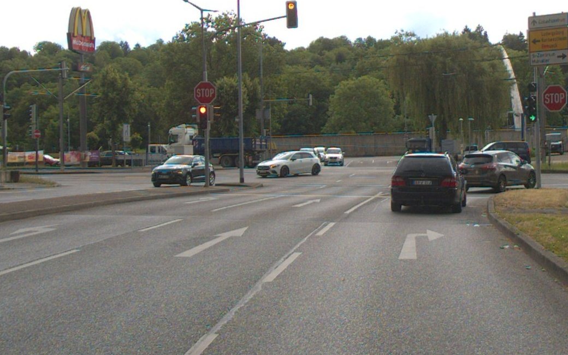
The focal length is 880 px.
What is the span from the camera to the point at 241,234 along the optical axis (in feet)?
52.3

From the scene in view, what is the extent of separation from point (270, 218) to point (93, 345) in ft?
41.1

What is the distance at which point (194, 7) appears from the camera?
63.0 m

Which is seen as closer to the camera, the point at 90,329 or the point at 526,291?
the point at 90,329

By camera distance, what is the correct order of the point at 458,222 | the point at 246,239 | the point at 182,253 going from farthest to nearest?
the point at 458,222 > the point at 246,239 > the point at 182,253

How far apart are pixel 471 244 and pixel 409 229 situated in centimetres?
281

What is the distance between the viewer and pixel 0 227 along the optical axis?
17.1 meters

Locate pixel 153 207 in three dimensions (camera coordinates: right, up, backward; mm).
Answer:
(-3300, -731, -22948)

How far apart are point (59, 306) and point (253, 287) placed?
2.09 metres

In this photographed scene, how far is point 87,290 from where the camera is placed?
31.4ft

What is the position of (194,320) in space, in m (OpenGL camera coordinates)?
(-0.77, -1.19, -7.88)

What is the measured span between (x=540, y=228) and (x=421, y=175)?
6798 millimetres

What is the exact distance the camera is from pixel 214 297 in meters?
9.14

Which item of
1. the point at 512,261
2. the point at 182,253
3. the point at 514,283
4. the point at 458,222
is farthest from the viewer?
the point at 458,222

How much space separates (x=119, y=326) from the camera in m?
7.71

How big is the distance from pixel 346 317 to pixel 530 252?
5.54 metres

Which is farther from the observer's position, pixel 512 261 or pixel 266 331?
pixel 512 261

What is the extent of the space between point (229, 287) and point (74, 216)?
36.8 ft

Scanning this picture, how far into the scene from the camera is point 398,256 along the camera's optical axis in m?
12.2

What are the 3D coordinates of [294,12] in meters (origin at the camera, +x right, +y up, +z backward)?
(0.40, 6.20, -34.65)

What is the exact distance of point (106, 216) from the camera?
20045mm

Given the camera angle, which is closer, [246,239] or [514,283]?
[514,283]

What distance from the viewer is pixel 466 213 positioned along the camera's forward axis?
21.7 m
